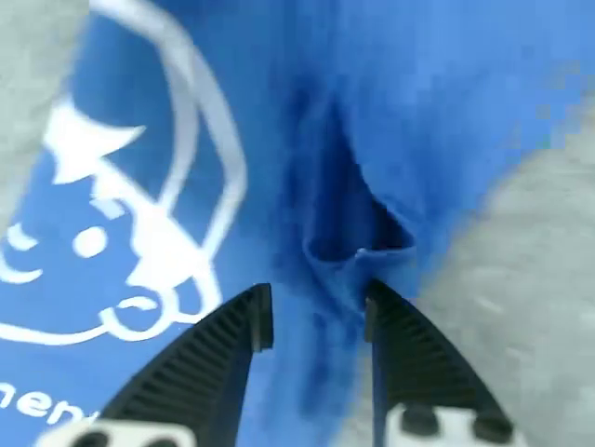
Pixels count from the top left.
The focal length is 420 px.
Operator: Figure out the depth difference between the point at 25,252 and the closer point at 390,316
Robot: about 2.9 centimeters
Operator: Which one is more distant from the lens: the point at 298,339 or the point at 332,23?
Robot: the point at 298,339
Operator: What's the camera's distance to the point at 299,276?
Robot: about 13.2 centimeters
